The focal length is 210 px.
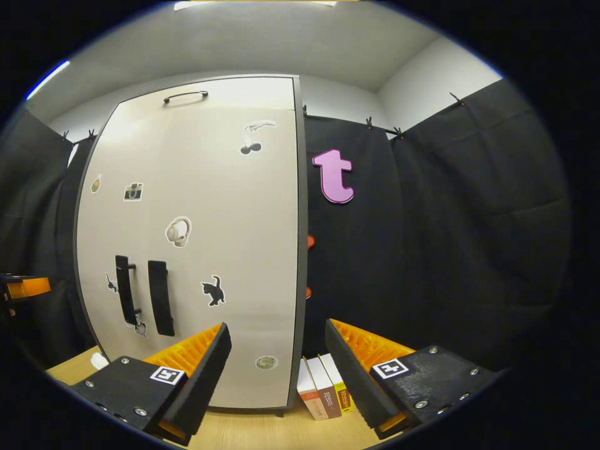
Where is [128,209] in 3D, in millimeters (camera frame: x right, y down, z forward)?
(-302, -34, 257)

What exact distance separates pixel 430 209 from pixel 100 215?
1161mm

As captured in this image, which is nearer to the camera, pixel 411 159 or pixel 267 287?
pixel 267 287

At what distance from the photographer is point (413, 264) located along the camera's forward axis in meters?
0.850

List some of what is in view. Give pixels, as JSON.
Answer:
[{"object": "worktop", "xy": [259, 430]}]

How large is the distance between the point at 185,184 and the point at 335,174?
2.476 feet

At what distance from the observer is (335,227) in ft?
2.870

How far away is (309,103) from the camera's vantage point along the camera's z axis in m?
1.434

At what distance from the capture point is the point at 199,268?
281mm

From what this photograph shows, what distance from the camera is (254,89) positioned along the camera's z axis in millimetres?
398

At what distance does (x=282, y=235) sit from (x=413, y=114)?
1.801 m

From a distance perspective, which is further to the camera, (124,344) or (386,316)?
(386,316)

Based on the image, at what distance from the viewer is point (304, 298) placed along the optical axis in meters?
0.339

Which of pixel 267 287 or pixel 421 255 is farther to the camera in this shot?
pixel 421 255

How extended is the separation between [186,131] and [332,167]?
28.54 inches

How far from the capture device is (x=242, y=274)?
0.305 metres

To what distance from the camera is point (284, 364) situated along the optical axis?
31.1 centimetres

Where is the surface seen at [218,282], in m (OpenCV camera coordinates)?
(-0.129, 0.105, 0.289)
